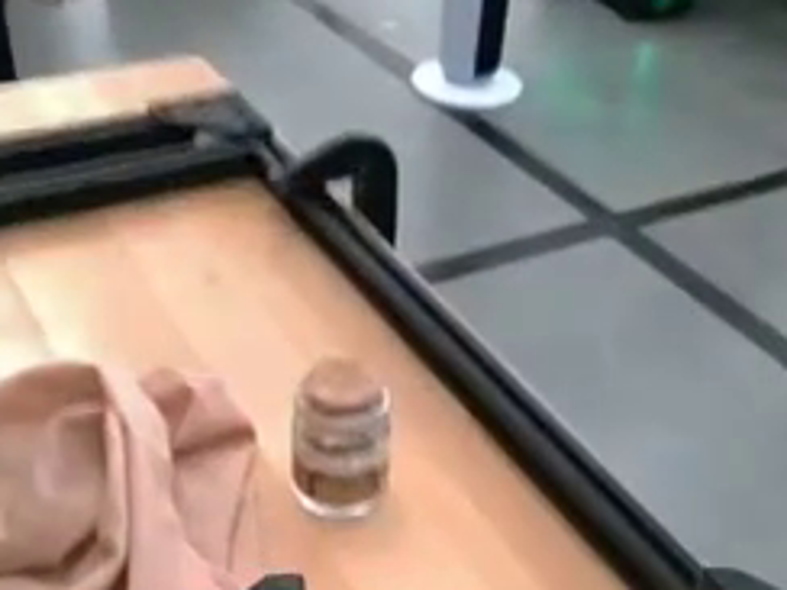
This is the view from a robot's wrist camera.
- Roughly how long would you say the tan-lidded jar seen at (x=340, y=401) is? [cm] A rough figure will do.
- Looks like 7 cm.
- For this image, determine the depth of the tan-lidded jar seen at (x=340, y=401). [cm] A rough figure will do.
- 42 cm or so.
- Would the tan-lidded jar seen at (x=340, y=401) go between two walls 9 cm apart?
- yes
